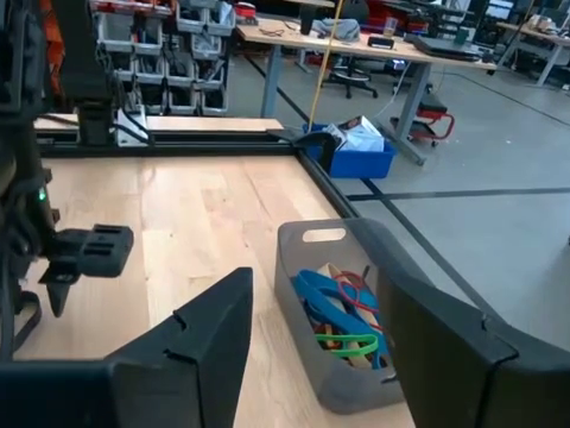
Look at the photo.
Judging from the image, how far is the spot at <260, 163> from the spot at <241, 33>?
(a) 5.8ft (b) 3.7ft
a

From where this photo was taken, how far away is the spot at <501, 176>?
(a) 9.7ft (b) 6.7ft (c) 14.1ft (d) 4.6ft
a

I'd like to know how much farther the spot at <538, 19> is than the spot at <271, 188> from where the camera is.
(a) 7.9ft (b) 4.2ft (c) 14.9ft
c

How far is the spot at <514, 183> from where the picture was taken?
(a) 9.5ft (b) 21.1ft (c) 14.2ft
a

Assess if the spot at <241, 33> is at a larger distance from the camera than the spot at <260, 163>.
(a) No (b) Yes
b

